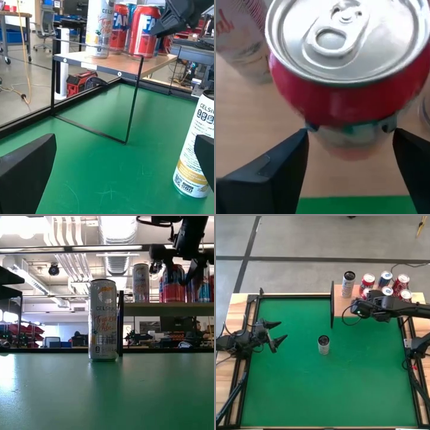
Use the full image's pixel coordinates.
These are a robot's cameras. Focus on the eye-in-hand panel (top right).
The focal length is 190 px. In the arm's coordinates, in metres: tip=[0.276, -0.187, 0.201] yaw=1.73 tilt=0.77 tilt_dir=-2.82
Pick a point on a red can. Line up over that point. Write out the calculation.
Red can: pixel (350, 71)
Where the gripper would land: (356, 140)
Offset right in the picture ≈ 0.003 m
Offset up in the picture ≈ 0.007 m
Picture right, in the arm's axes = (cos(yaw), sin(yaw)) = (cos(1.73), sin(1.73)) = (-0.159, 0.987)
Picture up, in the arm's axes = (-sin(yaw), cos(yaw)) = (-0.987, -0.159)
Move = offset right × picture right + offset up × picture up = 0.003 × (-0.159, 0.987) + 0.007 × (-0.987, -0.159) = (-0.007, 0.002) m
Goal = tip + move = (0.276, -0.187) + (-0.007, 0.002) = (0.269, -0.185) m
Distance to move = √((-0.007)² + 0.002²) = 0.007 m
Already lined up (within 0.02 m)? 0.007 < 0.02, so yes
